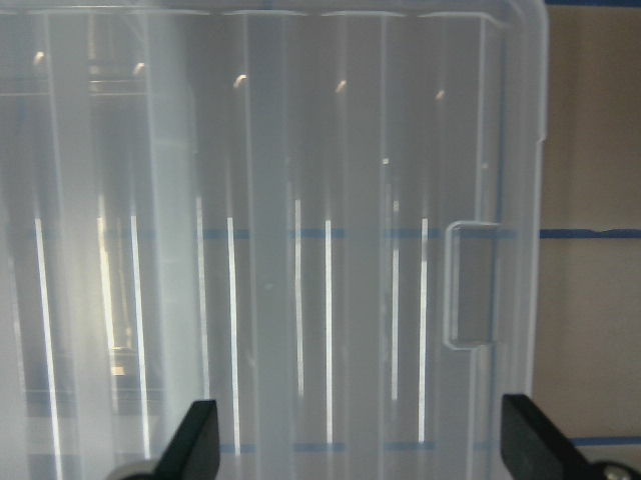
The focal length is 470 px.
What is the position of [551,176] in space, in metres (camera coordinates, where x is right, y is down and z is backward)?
(0.238, -0.066, -0.486)

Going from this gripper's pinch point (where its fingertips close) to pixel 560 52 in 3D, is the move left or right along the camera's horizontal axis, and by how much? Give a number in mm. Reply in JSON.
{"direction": "right", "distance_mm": 229}

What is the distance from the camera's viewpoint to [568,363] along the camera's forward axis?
511mm

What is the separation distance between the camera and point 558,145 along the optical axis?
48.2 cm

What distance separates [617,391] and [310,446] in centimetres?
34.7

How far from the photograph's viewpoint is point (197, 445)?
122 millimetres

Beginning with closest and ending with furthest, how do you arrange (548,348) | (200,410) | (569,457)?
(569,457)
(200,410)
(548,348)

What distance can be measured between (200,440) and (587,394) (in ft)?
1.717

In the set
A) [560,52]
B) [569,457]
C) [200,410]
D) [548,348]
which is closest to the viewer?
[569,457]

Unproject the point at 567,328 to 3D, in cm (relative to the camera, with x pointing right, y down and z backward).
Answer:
(26.6, 9.6, -50.6)

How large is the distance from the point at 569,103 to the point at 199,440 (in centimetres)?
49.4

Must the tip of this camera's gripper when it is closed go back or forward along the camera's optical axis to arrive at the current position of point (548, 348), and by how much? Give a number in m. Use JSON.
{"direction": "forward", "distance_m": 0.348}

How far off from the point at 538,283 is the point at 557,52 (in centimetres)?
23.9

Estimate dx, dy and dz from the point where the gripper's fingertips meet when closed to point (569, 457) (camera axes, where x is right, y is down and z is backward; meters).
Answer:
(0.047, -0.006, 0.050)

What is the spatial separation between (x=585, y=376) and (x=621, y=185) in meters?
0.212

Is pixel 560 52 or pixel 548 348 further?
pixel 548 348

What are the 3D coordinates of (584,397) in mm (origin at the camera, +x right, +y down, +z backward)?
(291, 176, -517)

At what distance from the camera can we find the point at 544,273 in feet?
1.634

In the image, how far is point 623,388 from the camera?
1.696 ft

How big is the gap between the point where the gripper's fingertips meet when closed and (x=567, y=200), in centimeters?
42.3

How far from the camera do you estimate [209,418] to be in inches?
5.34

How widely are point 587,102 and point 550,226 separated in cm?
13.2

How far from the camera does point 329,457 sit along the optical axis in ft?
1.689

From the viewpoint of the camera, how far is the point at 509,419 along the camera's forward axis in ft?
0.460

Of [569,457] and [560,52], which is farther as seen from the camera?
[560,52]

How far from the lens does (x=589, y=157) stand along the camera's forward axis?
0.485 meters
